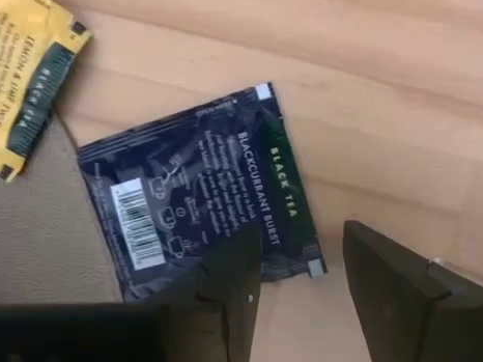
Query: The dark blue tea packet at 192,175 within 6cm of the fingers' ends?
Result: yep
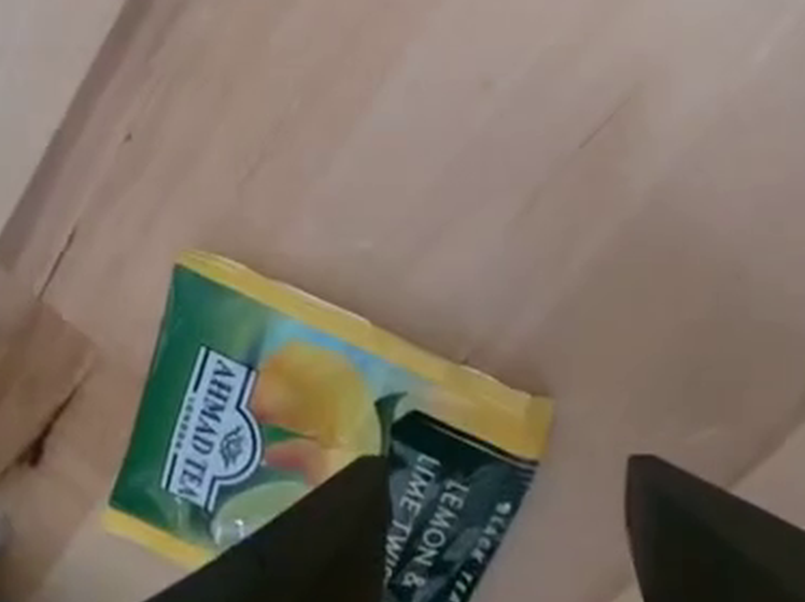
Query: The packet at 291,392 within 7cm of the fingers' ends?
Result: yep
